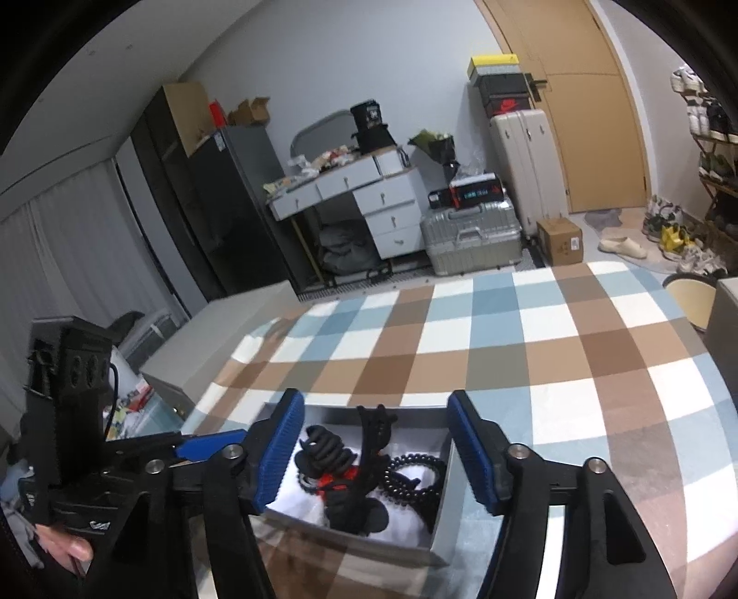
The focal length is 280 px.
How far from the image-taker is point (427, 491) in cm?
17.6

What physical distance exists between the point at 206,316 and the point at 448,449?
75.1cm

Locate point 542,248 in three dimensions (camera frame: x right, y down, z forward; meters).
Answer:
(0.844, -0.367, 1.247)

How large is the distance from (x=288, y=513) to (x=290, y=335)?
337mm

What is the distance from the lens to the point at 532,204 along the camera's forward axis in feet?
3.997

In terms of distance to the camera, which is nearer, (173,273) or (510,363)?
(510,363)

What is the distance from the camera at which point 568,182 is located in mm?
1457

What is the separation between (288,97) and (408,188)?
1.320 meters

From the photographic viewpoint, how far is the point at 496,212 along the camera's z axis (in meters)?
1.139

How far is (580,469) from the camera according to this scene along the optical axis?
6.3 cm

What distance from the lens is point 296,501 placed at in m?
0.210

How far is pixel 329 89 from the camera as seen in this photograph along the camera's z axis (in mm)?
1518

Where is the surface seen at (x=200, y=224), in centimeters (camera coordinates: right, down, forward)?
(-152.9, -82.9, 201.7)

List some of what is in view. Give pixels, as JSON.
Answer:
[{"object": "bracelet", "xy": [415, 479]}]

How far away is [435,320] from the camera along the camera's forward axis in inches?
14.78

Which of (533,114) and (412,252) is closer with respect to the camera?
(533,114)

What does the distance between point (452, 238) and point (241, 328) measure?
1.069m

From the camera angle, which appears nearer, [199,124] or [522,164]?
[522,164]
